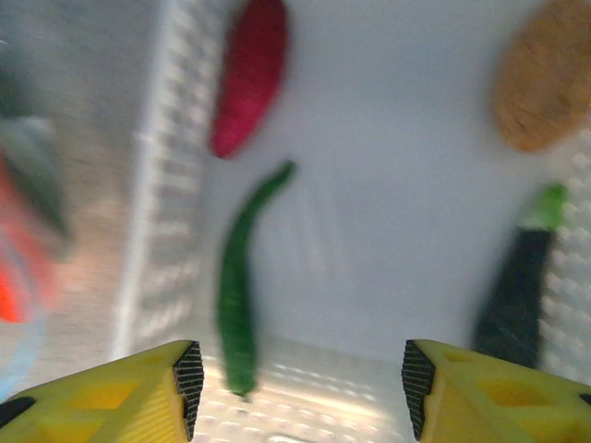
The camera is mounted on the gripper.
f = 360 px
Question: Would lining up on the cucumber at (236, 296) mean heading right?
A) No
B) Yes
Answer: A

Question: Does the TCP fall short of the cucumber at (236, 296) after 20 cm along its heading?
A) Yes
B) No
Answer: B

